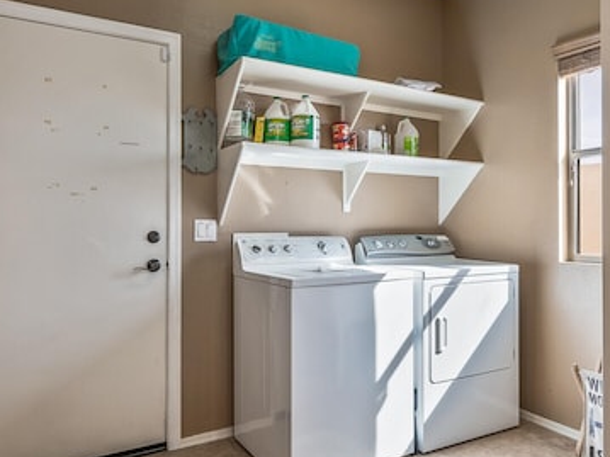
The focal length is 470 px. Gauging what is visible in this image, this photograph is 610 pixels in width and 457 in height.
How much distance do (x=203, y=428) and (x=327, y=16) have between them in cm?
246

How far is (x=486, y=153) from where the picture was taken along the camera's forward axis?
2969 mm

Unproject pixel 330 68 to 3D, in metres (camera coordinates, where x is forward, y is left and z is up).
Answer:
(2.59, -0.14, 0.87)

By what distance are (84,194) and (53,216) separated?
0.53 feet

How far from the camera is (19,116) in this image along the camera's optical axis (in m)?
2.15

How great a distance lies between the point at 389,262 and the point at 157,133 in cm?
149

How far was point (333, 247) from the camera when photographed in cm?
273

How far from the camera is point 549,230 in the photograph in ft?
8.41

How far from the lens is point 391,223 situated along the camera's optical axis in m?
3.04

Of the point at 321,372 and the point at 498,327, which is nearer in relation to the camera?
the point at 321,372

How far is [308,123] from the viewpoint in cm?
241

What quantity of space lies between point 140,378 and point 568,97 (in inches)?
106

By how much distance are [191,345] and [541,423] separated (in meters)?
2.00

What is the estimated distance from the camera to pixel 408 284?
228 centimetres

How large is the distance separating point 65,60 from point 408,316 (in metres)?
2.00

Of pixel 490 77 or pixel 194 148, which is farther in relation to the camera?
pixel 490 77

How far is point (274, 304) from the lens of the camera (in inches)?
83.2

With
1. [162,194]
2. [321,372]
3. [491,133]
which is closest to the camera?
[321,372]

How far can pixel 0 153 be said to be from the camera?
83.3 inches

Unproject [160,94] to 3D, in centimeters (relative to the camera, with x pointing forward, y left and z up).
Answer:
(242, 72, 67)

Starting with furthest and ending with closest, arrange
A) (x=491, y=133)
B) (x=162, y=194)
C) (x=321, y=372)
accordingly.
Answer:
(x=491, y=133) > (x=162, y=194) > (x=321, y=372)

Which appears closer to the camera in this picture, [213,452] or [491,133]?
[213,452]

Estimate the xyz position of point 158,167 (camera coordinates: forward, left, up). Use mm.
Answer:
(2402, 722, 302)
